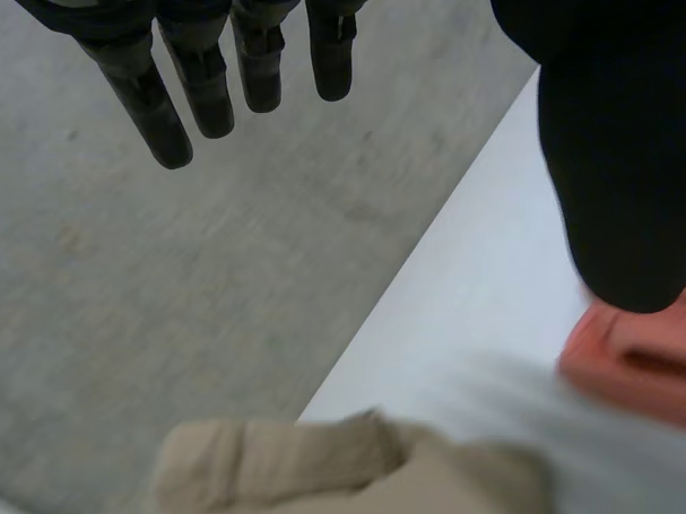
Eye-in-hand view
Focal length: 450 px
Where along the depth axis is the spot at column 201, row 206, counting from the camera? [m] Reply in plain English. The spot at column 201, row 206 sits 0.64m from the camera.
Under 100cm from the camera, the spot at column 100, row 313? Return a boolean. True
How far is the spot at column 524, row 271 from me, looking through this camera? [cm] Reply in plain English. Looking through the camera, the spot at column 524, row 271 is about 39cm away.
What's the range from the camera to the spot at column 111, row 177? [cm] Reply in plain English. Along the camera's viewing axis, the spot at column 111, row 177 is 61cm out.
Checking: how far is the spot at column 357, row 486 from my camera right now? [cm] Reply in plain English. From the lens, the spot at column 357, row 486 is about 30cm away.
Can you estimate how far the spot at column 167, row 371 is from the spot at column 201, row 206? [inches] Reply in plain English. A string stretched from the spot at column 201, row 206 to the spot at column 167, row 371 would measure 9in.
